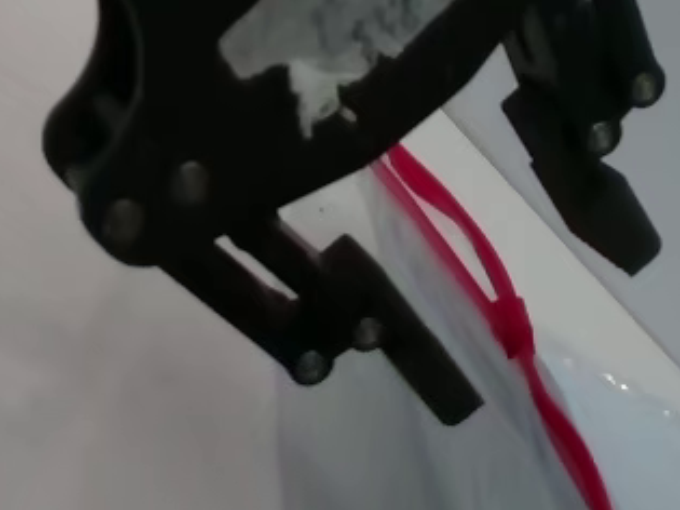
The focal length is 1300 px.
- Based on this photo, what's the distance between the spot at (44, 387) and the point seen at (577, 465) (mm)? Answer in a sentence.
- That's roughly 178 mm.
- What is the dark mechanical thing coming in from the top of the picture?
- A robot gripper
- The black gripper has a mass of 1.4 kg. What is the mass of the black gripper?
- 1.4 kg
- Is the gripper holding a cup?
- No, it isn't.
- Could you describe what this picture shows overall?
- A black robotic gripper reaches in from the top over a pale surface. Below it lies translucent, plastic-looking material with a bright red strip running diagonally down the right side. The background is mostly white and light grey.
